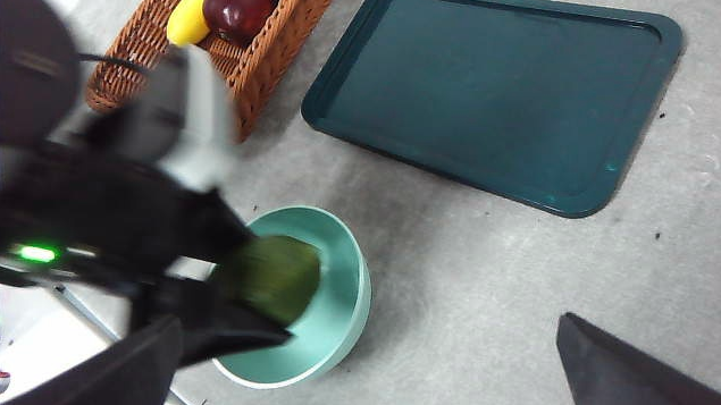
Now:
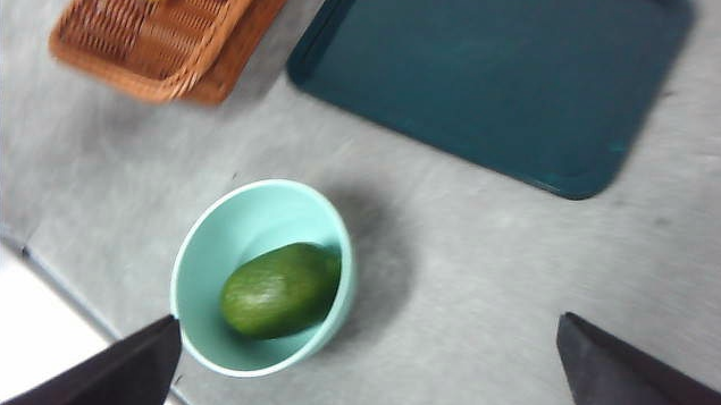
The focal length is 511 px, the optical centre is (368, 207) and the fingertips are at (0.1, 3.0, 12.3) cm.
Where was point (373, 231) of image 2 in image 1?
[384, 256]
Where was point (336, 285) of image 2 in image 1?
[352, 304]
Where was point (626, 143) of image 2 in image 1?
[621, 163]
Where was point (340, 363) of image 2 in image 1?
[355, 382]
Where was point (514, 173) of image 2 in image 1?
[516, 195]
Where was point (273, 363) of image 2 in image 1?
[290, 377]
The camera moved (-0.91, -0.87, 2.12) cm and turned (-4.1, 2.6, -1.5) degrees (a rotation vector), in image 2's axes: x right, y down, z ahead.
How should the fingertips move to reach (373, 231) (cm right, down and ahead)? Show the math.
In image 1: (384, 256)
Lens distortion: small
Without the rotation = (384, 256) rotated by (4.1, -2.6, 1.5) degrees = (360, 219)
Shift in x = 360 − 373 = -13 px
Pixels from centre = 360 − 368 = -8 px
Depth = (focal length × move right − pixels from centre × move ahead) / shift = (511 × (-0.91) − (-8) × 2.12) / (-13) = (-465.01 − (-16.96)) / (-13) = -448.05 / (-13) = 34.5 cm
Right of the camera = (x − centre x) × depth / focal length = (373 − 368) × 34.5 / 511 = 0.3 cm
Down from the camera = (y − centre y) × depth / focal length = (231 − 207) × 34.5 / 511 = 1.6 cm
From the fingertips = (right, down, depth) − fingertips = (0.3, 1.6, 34.5) − (0.1, 3.0, 12.3) = (0.2, -1.4, 22.2) cm
If I closed now, would that point be between the fingertips? no
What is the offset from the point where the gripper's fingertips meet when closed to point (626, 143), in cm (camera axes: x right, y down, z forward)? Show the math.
In image 1: (621, 163)
Lens distortion: small
Without the rotation = (621, 163) rotated by (4.1, -2.6, 1.5) degrees = (596, 133)
Shift in x = 596 − 626 = -30 px
Pixels from centre = 596 − 368 = 228 px
Depth = (focal length × move right − pixels from centre × move ahead) / shift = (511 × (-0.91) − 228 × 2.12) / (-30) = (-465.01 − 483.36) / (-30) = -948.37 / (-30) = 31.6 cm
Right of the camera ≈ 15.8 cm
Down from the camera ≈ -3.9 cm
From the fingertips = (right, down, depth) − fingertips = (15.8, -3.9, 31.6) − (0.1, 3.0, 12.3) = (15.7, -6.9, 19.3) cm
If I closed now, would that point be between the fingertips? no
